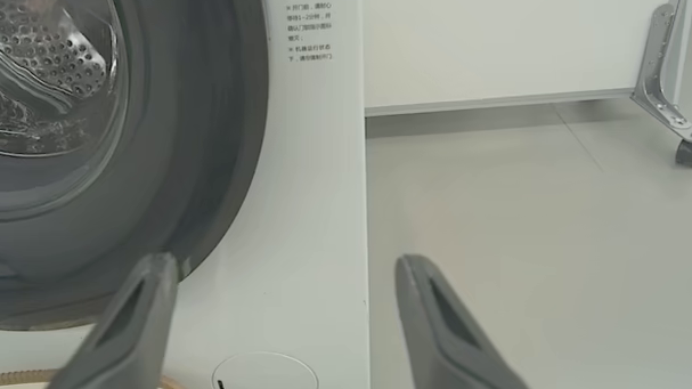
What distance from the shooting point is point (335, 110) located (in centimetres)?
38.4

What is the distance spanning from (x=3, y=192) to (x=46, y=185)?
3.9cm

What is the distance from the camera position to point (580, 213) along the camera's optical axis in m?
0.883

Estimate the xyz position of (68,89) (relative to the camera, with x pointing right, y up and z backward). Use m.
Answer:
(-0.203, 0.078, -0.397)

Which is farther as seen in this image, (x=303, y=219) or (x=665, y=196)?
(x=665, y=196)

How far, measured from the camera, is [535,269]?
2.556 feet

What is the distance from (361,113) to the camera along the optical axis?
1.273 feet

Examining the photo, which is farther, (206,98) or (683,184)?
(683,184)

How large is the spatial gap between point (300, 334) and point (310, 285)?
0.187ft

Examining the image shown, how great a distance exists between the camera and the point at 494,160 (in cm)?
103.0

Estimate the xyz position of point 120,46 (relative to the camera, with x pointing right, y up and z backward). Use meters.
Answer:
(-0.141, 0.092, -0.344)

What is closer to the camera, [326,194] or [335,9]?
[335,9]

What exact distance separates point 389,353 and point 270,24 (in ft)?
1.404

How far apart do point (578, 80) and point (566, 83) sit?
0.070 ft

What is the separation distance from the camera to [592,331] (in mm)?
680

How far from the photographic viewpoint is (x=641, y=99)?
3.623 ft

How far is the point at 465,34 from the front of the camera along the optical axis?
1.016 meters

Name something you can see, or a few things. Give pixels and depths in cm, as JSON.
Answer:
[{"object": "caster", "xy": [690, 151], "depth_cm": 98.5}, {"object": "door", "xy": [206, 95], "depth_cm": 33.5}]
